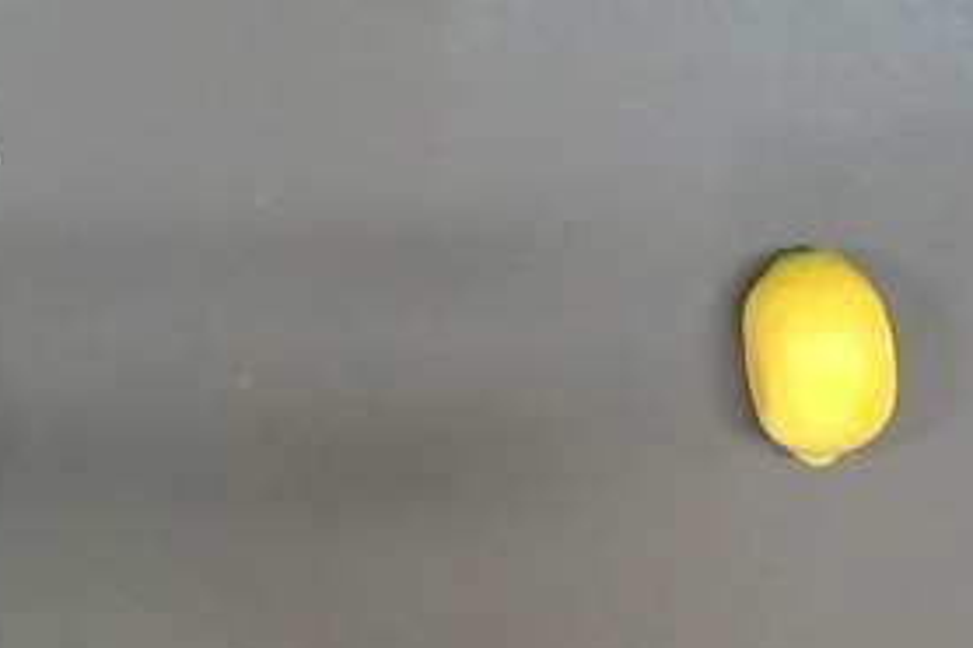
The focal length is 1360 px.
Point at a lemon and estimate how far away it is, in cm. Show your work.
Location: (817, 331)
Opposite edges: (819, 250), (819, 464)
Size in the image = 464 − 250 = 214 px
Real size ≈ 8.8 cm
Distance from the camera = focal length × real size / size in the image = 1360 × 8.8 / 214 = 55.9 cm
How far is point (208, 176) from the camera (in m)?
0.59
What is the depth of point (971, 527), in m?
0.61
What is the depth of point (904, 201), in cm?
59.0
